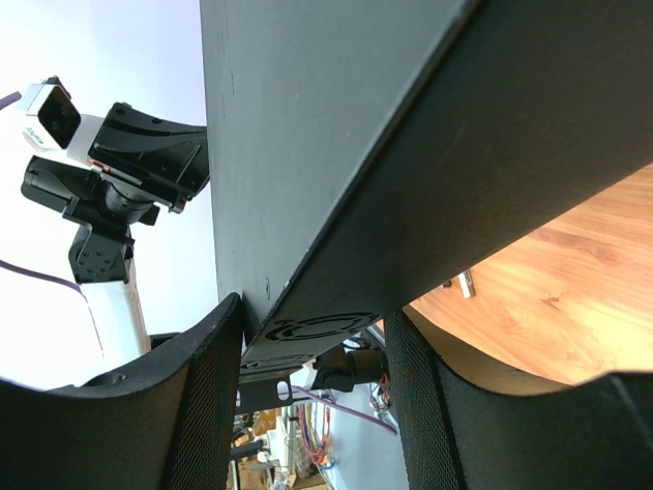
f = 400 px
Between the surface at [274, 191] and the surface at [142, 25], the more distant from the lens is the surface at [142, 25].
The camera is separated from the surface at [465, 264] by 90 millimeters.
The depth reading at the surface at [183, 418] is 65 millimeters.
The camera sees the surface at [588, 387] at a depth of 37 millimeters.
